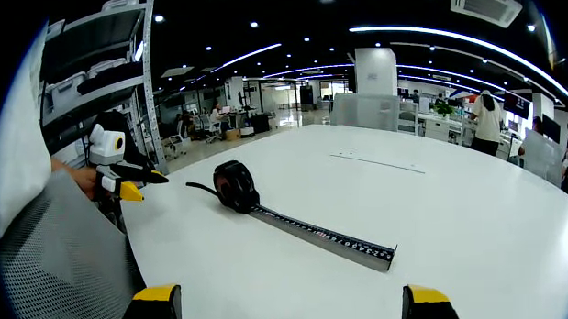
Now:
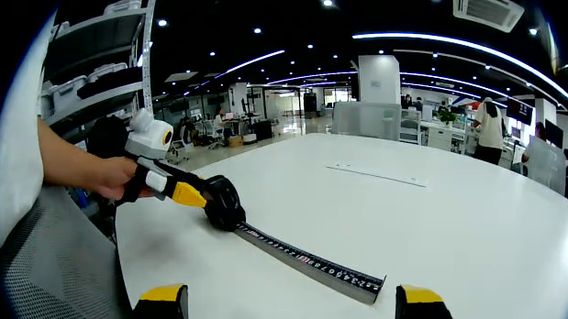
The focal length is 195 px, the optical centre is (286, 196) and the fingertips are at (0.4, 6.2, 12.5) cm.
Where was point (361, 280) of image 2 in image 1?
[374, 251]
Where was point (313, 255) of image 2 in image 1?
[329, 230]
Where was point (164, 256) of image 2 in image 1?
[179, 238]
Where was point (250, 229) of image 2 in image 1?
[264, 211]
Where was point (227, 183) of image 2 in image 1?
[242, 167]
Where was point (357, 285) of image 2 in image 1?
[372, 254]
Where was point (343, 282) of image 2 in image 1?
[358, 253]
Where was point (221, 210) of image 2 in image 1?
[236, 193]
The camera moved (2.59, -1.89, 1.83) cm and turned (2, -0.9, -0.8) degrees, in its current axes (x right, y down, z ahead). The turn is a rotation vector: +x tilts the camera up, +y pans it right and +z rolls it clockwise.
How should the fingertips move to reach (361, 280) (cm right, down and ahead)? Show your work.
In image 1: (374, 251)
Lens distortion: too large to triangulate
Depth by eye ≈ 18.9 cm
Right of the camera ≈ 8.2 cm
Down from the camera ≈ 9.3 cm
From the fingertips = (right, down, depth) - fingertips = (8.2, 9.3, 18.9) - (0.4, 6.2, 12.5) = (7.8, 3.1, 6.4) cm
Would closing now pinch that exact spot? no
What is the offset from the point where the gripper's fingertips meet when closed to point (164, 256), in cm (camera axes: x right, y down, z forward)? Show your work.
In image 1: (179, 238)
Lens distortion: too large to triangulate
Depth by eye ≈ 26.3 cm
Right of the camera ≈ -19.9 cm
Down from the camera ≈ 9.8 cm
From the fingertips = (right, down, depth) - fingertips = (-19.9, 9.8, 26.3) - (0.4, 6.2, 12.5) = (-20.3, 3.6, 13.8) cm
Would closing now pinch that exact spot? no
